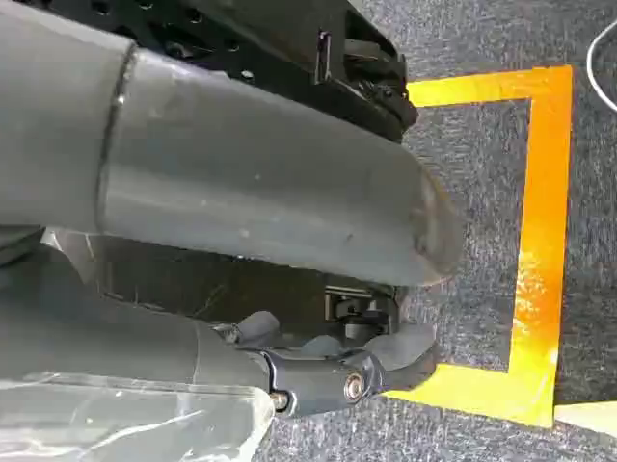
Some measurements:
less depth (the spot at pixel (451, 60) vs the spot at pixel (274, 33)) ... the spot at pixel (274, 33)
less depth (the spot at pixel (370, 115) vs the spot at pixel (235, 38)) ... the spot at pixel (235, 38)
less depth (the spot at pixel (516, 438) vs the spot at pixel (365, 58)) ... the spot at pixel (365, 58)
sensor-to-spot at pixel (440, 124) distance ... 88.8 cm
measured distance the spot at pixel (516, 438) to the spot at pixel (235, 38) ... 66.4 cm
